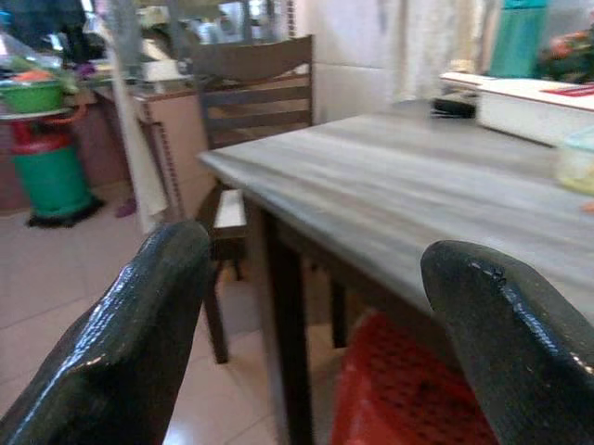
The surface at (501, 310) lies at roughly 7.1cm from the camera.
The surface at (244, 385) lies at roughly 105.2cm from the camera.
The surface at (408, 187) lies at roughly 37.7cm from the camera.
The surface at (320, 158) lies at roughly 47.7cm from the camera.
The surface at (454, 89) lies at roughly 63.7cm from the camera.
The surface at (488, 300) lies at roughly 7.5cm from the camera.
